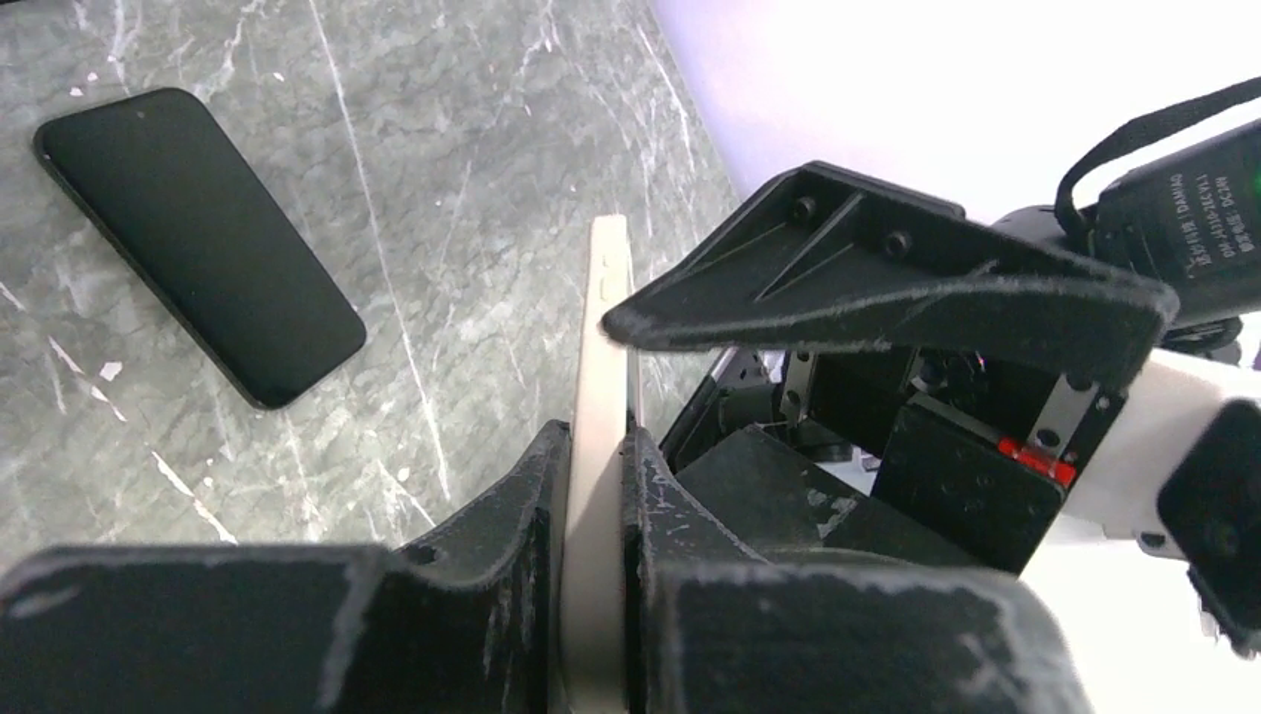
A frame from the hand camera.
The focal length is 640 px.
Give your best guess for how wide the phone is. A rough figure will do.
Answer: About 7 cm, judging by the image.
